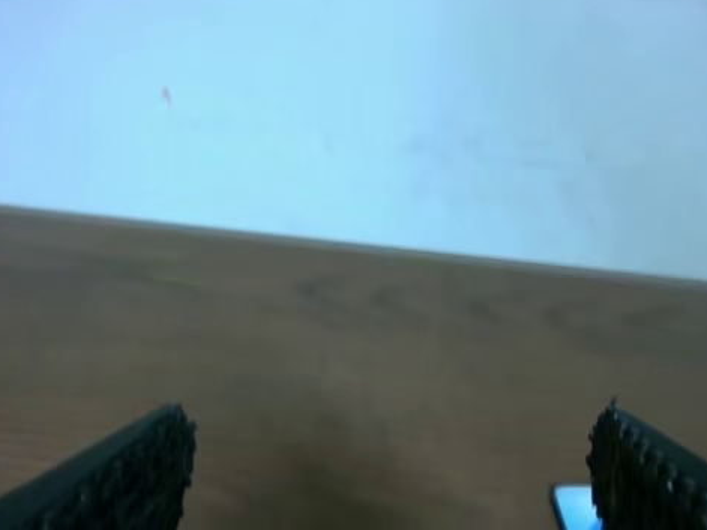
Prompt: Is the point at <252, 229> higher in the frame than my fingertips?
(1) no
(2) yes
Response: (2)

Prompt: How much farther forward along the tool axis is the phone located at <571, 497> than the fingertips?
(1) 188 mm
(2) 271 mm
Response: (1)

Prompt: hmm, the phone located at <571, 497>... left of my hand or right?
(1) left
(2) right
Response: (2)

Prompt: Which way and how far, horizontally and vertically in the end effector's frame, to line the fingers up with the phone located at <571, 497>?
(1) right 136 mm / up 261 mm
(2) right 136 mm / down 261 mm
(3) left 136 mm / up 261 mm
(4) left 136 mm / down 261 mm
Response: (2)

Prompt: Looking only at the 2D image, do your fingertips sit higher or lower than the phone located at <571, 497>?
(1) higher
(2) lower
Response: (1)

